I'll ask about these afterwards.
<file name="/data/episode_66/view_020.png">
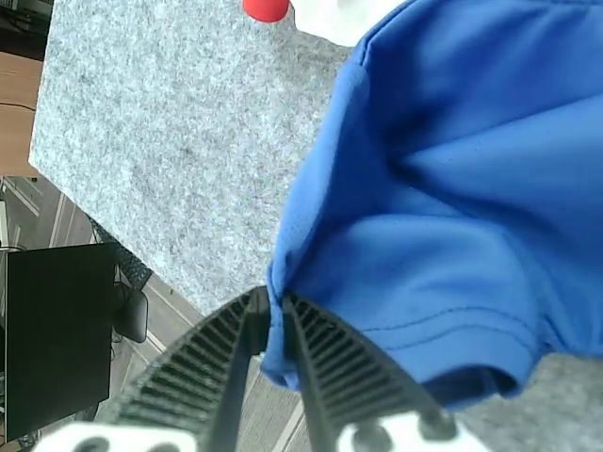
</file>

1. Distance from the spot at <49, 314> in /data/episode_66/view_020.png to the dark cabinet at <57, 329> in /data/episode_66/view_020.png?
5.6 cm
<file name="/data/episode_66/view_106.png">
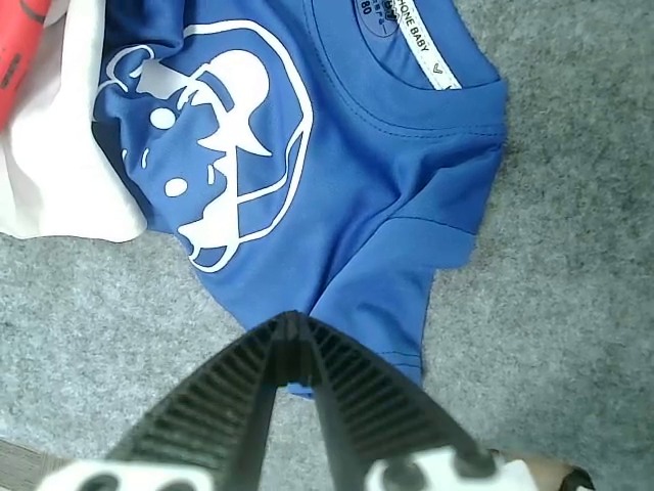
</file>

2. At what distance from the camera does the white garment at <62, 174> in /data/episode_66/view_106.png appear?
22.7 cm
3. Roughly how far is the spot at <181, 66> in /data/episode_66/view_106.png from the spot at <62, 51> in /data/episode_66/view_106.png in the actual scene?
5.5 cm
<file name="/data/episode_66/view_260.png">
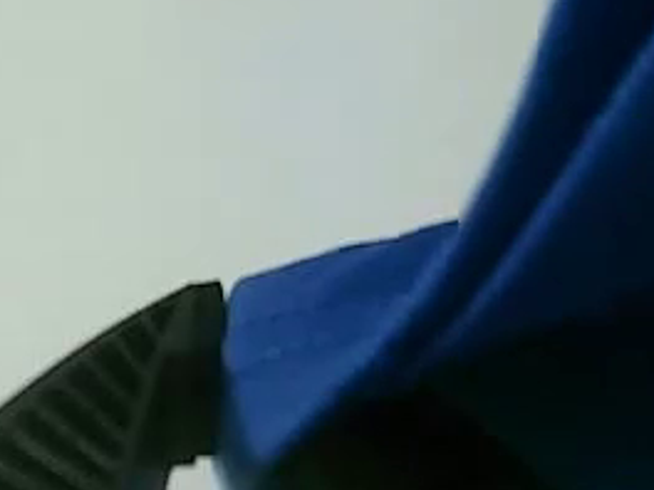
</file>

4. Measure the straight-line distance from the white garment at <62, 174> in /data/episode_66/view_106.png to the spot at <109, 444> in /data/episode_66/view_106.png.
16.6 cm
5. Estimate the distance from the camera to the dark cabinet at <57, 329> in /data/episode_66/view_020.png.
123.9 cm
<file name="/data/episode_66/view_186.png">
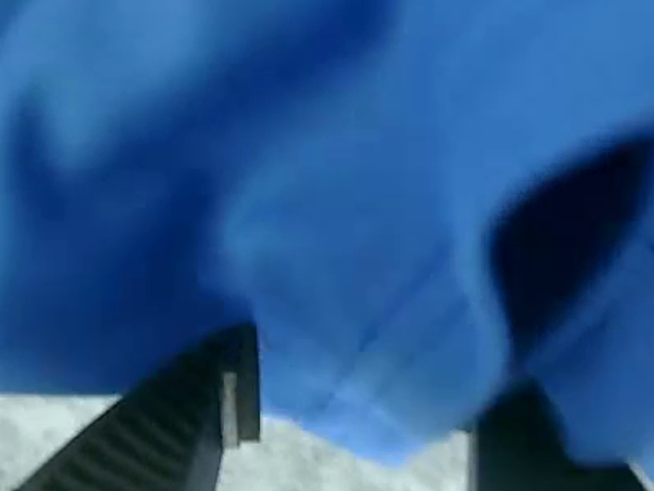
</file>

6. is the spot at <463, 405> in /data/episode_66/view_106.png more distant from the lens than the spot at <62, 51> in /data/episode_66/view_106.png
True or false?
True
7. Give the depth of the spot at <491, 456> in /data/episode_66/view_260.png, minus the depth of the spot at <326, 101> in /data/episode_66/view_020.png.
-7.6 cm
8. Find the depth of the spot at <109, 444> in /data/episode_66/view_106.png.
28.3 cm
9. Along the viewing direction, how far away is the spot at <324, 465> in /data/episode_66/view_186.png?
14.3 cm
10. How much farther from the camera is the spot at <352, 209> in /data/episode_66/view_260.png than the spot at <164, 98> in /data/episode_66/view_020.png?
32.7 cm
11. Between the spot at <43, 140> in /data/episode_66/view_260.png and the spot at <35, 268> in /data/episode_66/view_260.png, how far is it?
7.1 cm
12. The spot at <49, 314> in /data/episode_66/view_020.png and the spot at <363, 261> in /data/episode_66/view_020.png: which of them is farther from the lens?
The spot at <49, 314> in /data/episode_66/view_020.png
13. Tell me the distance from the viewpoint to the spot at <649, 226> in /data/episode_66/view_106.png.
22.3 cm
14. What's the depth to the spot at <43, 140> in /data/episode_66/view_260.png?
58.4 cm
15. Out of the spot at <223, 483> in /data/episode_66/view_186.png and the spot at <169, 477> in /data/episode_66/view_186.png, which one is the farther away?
The spot at <223, 483> in /data/episode_66/view_186.png
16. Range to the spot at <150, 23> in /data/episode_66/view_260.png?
55.6 cm
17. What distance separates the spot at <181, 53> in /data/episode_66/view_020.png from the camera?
22.6 cm
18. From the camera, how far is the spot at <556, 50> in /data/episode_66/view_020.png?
12.8 cm
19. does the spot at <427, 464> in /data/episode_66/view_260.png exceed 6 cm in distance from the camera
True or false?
True
